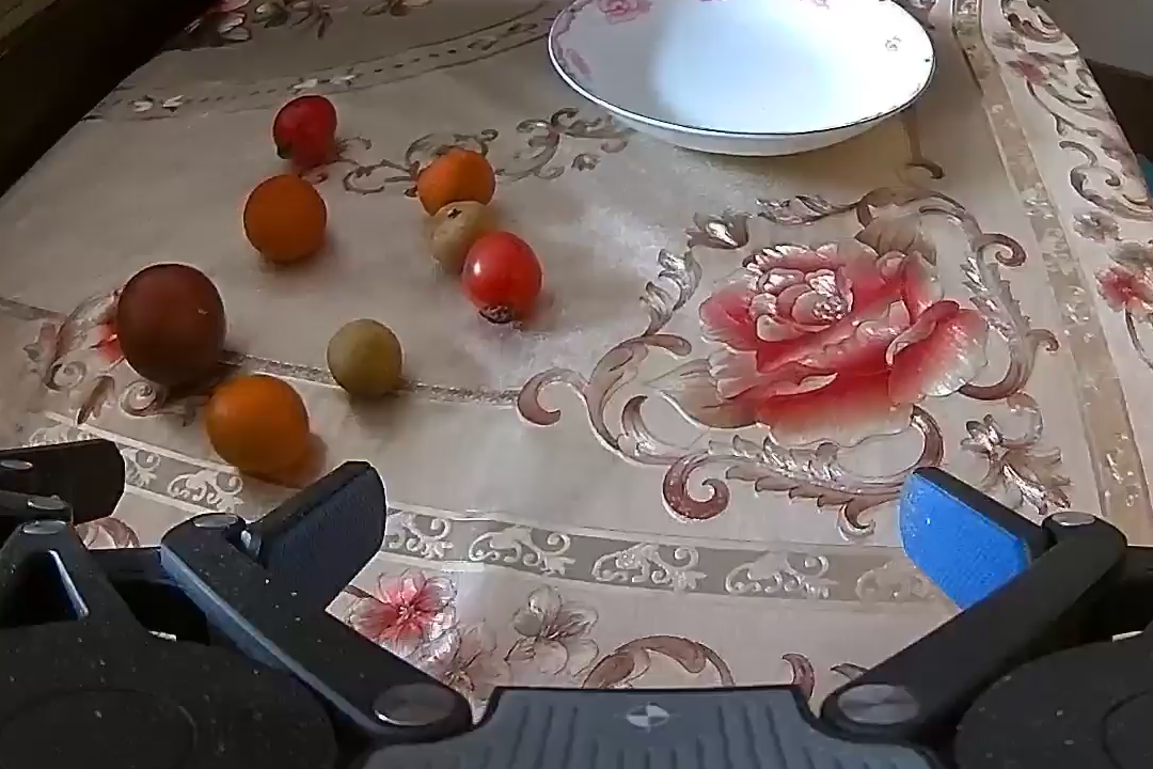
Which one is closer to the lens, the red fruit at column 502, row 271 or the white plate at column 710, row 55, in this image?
The red fruit
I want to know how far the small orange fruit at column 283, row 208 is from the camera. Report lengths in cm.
About 29.0 cm
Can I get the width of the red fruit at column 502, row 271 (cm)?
About 2.8 cm
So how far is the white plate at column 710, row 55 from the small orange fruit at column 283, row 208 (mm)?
About 231 mm
